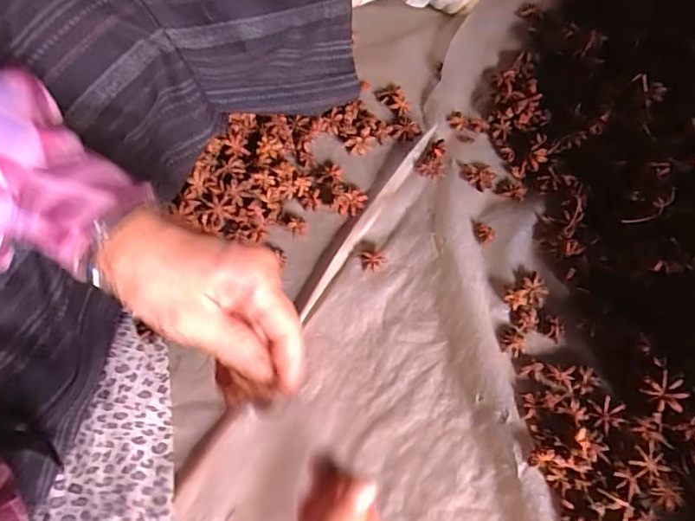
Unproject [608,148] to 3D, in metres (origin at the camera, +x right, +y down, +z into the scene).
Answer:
(0.252, -0.108, 0.457)

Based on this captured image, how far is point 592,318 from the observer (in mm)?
417

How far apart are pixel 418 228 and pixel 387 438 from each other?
0.200 m

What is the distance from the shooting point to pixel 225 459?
407 millimetres

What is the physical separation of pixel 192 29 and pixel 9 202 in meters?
0.202

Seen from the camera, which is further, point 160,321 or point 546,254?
point 546,254

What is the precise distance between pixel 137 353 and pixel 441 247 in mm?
292

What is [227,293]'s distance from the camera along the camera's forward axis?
263 millimetres

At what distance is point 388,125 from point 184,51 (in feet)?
0.738

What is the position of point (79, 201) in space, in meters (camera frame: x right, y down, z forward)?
(-0.133, -0.030, 0.250)

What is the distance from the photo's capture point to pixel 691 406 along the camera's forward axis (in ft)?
1.190

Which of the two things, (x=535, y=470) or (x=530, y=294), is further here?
(x=530, y=294)

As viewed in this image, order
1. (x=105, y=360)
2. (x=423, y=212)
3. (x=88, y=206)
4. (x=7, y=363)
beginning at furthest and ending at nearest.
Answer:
(x=423, y=212) > (x=105, y=360) > (x=7, y=363) > (x=88, y=206)

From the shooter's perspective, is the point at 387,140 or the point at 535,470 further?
the point at 387,140

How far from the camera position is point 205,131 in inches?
16.84

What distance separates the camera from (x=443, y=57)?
575 millimetres

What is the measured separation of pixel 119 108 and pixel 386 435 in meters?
0.333

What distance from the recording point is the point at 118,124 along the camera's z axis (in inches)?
14.80

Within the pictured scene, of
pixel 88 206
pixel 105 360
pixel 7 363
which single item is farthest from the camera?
pixel 105 360

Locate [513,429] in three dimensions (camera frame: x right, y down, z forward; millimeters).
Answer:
(134, 136, 385)

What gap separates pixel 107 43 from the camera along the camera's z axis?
0.352 m

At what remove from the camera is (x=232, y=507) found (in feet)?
1.272

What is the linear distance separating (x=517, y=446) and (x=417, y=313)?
0.452 feet
